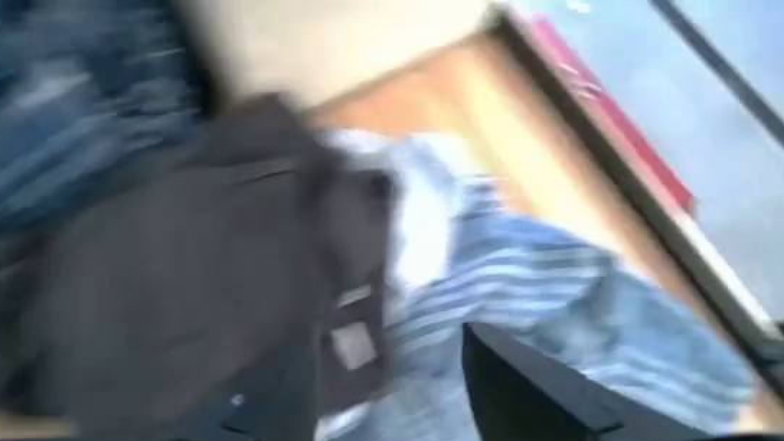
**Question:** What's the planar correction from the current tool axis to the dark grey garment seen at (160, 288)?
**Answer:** 0.142 meters left, then 0.075 meters down

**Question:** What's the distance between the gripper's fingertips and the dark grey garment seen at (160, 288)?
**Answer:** approx. 0.254 meters

